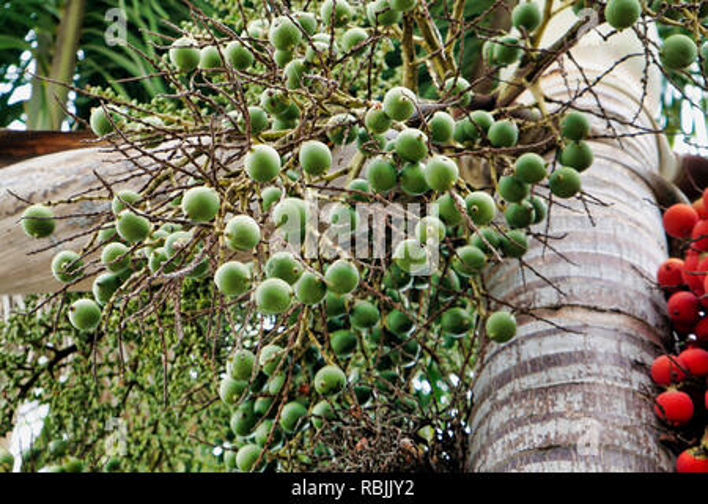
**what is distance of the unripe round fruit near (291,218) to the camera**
approx. 21.3 inches

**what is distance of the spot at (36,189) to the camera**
approx. 27.7 inches

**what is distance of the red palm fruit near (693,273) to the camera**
approx. 25.0 inches

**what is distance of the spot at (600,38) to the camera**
approx. 31.9 inches

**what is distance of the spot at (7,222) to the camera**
approx. 27.6 inches

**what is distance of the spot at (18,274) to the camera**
approx. 28.3 inches

